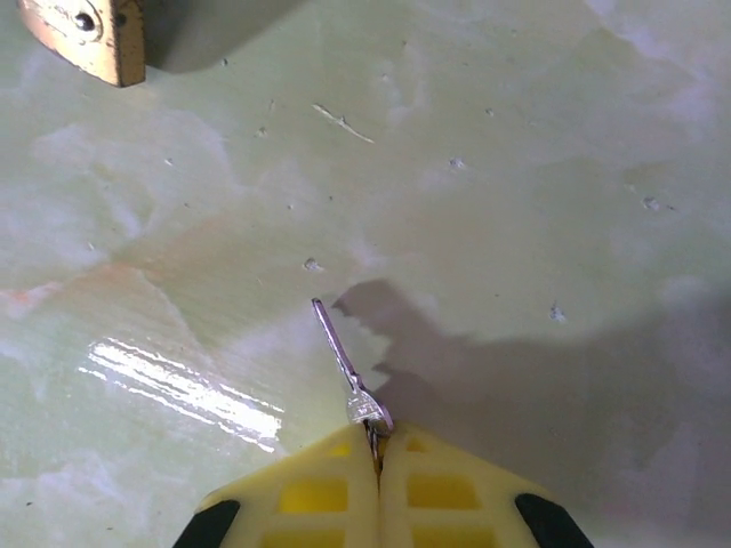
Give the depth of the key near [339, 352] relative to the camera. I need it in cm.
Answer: I'd estimate 9.8 centimeters.
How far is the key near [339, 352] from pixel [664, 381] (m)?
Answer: I'd say 0.069 meters.
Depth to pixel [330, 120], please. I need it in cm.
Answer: I'd estimate 10.0 centimeters.
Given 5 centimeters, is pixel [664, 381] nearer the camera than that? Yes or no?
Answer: No
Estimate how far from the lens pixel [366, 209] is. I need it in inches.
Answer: Approximately 3.9 inches.
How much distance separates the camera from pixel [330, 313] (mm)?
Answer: I'd estimate 99 millimeters.
